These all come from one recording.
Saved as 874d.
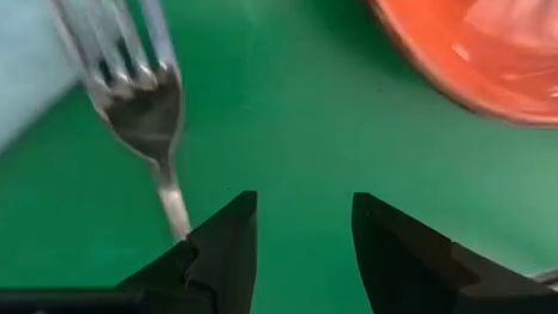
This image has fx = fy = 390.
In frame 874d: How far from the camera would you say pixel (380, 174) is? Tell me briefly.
Approximately 17.9 cm.
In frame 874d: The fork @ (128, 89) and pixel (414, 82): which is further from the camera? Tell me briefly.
That's pixel (414, 82).
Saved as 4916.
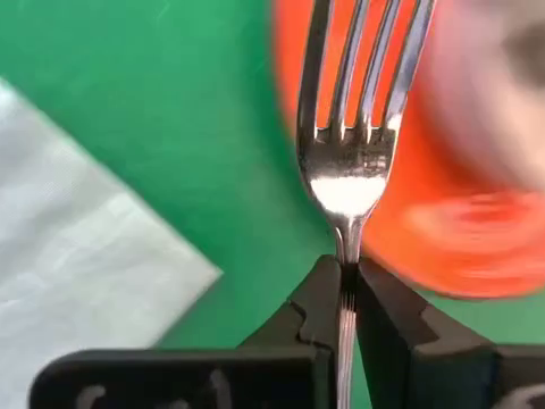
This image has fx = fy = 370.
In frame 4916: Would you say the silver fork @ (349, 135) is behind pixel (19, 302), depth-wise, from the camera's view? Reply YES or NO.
NO.
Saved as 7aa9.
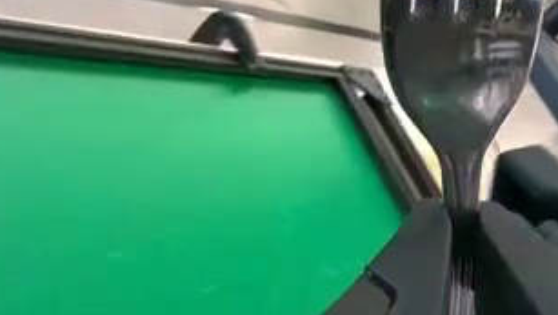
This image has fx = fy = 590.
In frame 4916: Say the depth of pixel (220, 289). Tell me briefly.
Roughly 18.4 cm.
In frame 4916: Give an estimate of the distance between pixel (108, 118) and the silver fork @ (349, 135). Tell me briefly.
11.4 cm or so.
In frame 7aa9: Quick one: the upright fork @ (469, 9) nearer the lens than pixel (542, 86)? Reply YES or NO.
YES.
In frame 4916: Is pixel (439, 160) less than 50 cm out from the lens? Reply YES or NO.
YES.
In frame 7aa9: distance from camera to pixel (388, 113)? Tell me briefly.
Approximately 75.4 cm.
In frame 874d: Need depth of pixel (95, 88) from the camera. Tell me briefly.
I'd estimate 11.7 cm.
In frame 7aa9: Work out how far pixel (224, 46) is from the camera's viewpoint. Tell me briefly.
Pixel (224, 46) sits about 65.5 cm away.
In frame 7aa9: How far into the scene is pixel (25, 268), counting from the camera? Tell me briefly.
41.2 cm.
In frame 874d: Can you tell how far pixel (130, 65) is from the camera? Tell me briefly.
Close to 11.9 cm.
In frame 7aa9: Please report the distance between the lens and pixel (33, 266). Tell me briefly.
That's 41.6 cm.
